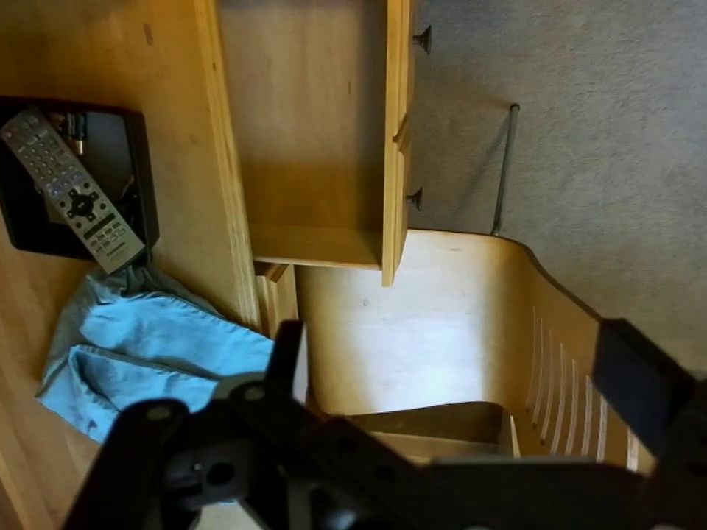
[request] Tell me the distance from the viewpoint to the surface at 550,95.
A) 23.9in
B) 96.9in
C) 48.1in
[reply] C
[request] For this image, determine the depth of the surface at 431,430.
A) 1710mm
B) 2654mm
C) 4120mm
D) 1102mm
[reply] A
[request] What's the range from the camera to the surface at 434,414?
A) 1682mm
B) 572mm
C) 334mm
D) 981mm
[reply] A
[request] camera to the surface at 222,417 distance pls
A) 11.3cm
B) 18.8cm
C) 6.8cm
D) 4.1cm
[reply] A
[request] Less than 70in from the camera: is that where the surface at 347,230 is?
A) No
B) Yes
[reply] B
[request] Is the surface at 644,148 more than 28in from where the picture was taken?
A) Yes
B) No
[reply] A
